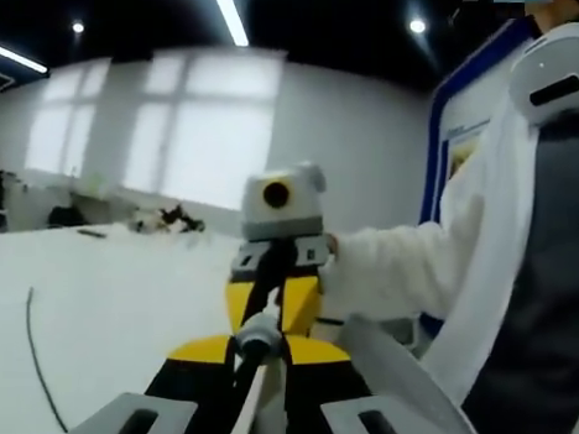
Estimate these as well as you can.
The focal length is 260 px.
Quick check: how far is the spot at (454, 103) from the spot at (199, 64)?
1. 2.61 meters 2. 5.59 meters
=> 1
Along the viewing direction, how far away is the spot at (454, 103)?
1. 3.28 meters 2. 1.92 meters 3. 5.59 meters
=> 2
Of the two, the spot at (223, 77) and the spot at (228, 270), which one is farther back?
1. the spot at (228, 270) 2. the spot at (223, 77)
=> 2
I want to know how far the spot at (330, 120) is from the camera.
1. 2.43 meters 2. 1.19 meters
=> 1
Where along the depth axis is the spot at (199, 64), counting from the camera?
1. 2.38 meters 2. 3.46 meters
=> 1
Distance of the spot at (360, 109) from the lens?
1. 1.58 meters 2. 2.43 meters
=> 2
